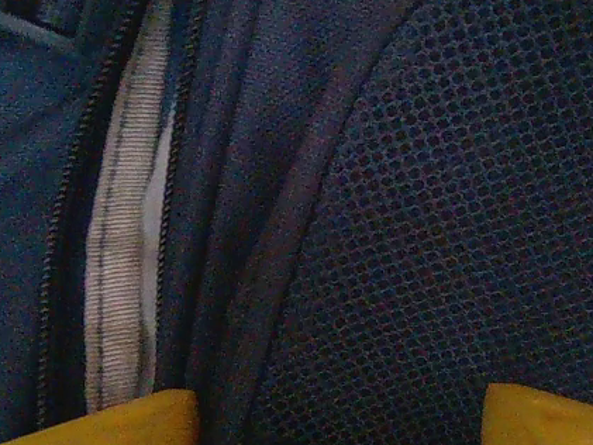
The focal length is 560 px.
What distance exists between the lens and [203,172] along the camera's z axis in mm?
95

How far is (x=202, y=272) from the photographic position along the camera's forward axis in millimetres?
98

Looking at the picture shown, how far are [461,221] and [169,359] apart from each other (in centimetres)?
5.6

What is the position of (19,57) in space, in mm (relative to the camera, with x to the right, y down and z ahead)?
(-52, -31, 106)

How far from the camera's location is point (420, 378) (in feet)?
0.312

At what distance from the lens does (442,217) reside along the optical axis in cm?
9.2

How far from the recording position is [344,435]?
0.320 feet

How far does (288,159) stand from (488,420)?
0.178 feet

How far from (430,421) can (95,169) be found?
0.249ft

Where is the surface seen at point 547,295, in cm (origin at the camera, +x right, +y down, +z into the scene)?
(4.3, 1.2, 9.3)

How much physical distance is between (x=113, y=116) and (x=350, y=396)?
6.6 cm

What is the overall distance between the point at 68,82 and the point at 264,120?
0.041m

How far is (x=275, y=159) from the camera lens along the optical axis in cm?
9.5

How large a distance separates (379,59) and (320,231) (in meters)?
0.030

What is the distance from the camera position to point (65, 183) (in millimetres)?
105

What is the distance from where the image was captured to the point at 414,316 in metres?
0.094

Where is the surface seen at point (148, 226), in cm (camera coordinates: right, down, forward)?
(-2.7, 0.1, 10.4)

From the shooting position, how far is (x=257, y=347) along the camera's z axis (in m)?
0.094
